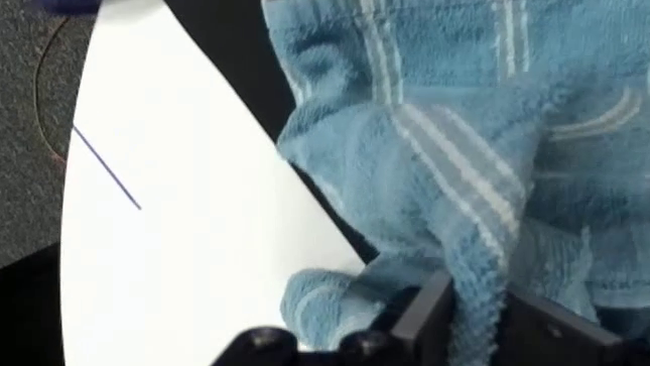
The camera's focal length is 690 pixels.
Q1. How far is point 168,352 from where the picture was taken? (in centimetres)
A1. Around 43.7 cm

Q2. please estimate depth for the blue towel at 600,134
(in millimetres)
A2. Around 224 mm

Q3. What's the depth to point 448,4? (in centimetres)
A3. Around 24.6 cm

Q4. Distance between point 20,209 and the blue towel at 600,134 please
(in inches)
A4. Around 60.5 in

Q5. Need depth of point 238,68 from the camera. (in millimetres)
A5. Around 352 mm

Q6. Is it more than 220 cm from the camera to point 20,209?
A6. No

